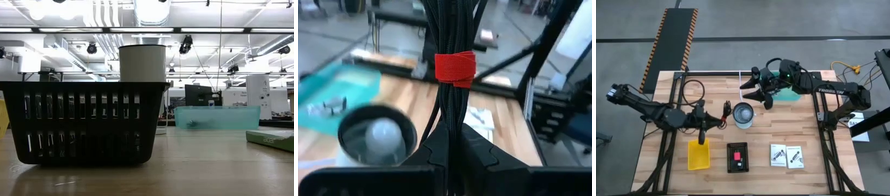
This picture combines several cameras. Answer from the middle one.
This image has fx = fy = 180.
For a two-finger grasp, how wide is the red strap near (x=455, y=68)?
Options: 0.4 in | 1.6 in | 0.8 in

0.8 in

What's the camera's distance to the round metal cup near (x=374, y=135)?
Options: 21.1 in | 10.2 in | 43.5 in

10.2 in

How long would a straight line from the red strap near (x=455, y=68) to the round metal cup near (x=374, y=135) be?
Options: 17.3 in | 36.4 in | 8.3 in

8.3 in

